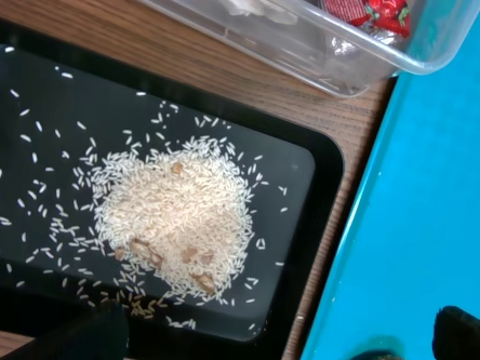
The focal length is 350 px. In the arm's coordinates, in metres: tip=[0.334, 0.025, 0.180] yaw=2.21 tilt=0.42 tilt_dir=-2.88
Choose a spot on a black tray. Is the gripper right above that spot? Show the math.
Black tray: pixel (222, 350)
Where the gripper would land: (242, 222)
Error right in the image ~ -0.016 m
Error up in the image ~ -0.100 m
Image right, in the arm's axes = (cos(yaw), sin(yaw)) = (cos(2.21), sin(2.21)) = (-0.597, 0.803)
Image up, in the arm's axes = (-sin(yaw), cos(yaw)) = (-0.803, -0.597)
Move = error right * image right + error up * image up = -0.016 * (-0.597, 0.803) + (-0.100) * (-0.803, -0.597) = (0.090, 0.047) m
New position = tip + move = (0.334, 0.025) + (0.090, 0.047) = (0.424, 0.072) m
Distance to move = sqrt(0.090**2 + 0.047**2) = 0.102 m
Lined up (within 0.02 m)? 0.102 >= 0.02, so no
